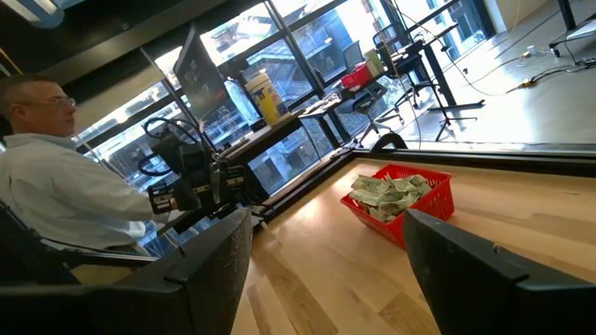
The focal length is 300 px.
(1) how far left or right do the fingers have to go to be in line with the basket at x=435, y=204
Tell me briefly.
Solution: Best guess: 16.1 cm to the right.
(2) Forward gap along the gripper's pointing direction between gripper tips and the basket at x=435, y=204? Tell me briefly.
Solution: About 25.2 cm.
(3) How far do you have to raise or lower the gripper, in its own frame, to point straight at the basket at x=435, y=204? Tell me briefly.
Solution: Move the gripper 12.4 cm down.
